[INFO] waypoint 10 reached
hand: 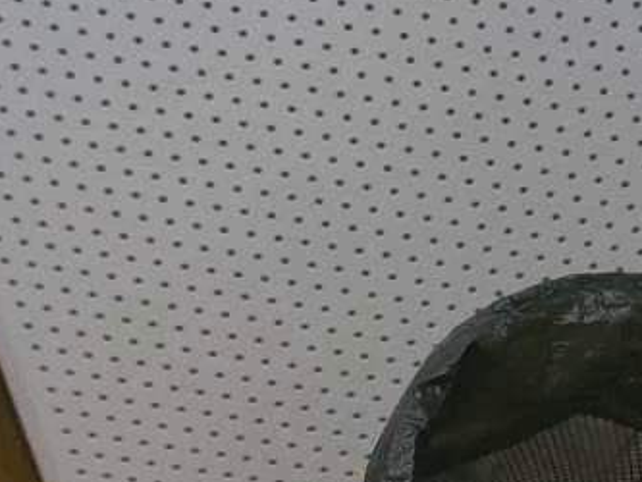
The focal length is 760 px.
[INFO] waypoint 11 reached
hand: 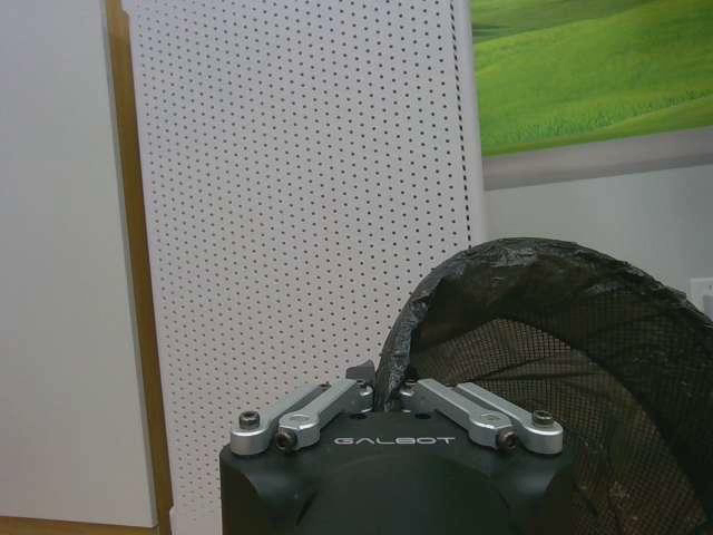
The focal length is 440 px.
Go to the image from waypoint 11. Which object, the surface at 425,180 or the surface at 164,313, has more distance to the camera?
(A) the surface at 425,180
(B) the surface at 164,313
(B)
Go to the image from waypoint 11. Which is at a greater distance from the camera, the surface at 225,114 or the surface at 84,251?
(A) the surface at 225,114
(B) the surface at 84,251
(B)
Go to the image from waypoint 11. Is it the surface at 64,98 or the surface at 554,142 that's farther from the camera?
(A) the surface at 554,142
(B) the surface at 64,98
(A)
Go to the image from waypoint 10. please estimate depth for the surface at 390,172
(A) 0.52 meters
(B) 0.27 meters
(A)
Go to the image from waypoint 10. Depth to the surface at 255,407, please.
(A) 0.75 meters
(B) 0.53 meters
(B)
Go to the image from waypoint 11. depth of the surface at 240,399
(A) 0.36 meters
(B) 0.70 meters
(B)
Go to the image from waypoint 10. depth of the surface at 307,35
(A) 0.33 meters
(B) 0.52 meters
(B)
